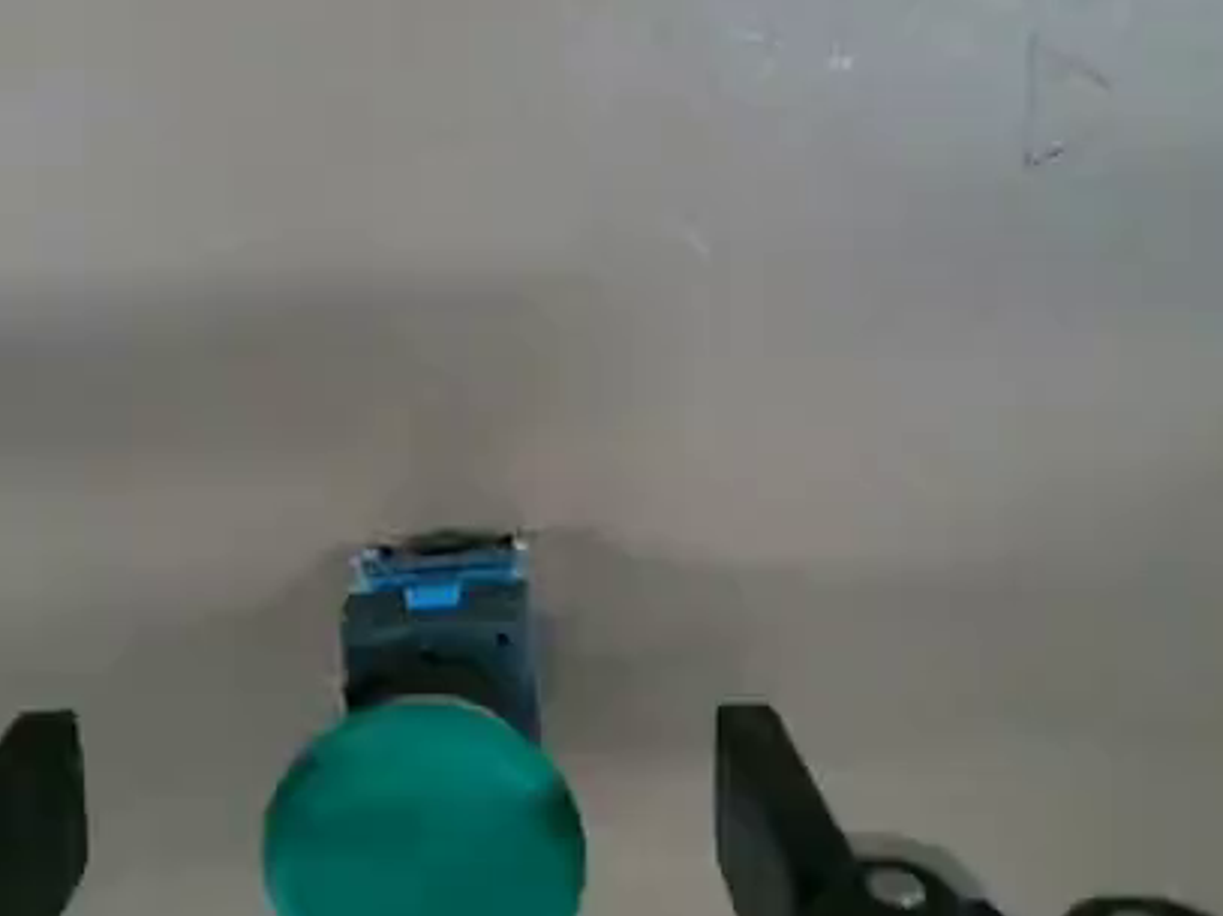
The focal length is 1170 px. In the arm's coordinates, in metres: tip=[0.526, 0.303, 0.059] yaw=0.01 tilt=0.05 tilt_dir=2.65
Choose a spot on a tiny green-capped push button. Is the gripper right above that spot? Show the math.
Tiny green-capped push button: pixel (425, 842)
Spot straight below the gripper: (409, 721)
Error right in the picture ≈ 0.005 m
Error up in the picture ≈ -0.004 m
Picture right, in the arm's axes = (cos(yaw), sin(yaw)) = (cos(0.01), sin(0.01)) = (1.000, 0.010)
Picture up, in the arm's axes = (-sin(yaw), cos(yaw)) = (-0.010, 1.000)
Move = error right × picture right + error up × picture up = 0.005 × (1.000, 0.010) + (-0.004) × (-0.010, 1.000) = (0.005, -0.004) m
New position = tip + move = (0.526, 0.303) + (0.005, -0.004) = (0.531, 0.299) m
Distance to move = √(0.005² + (-0.004)²) = 0.006 m
Lined up (within 0.02 m)? 0.006 < 0.02, so yes
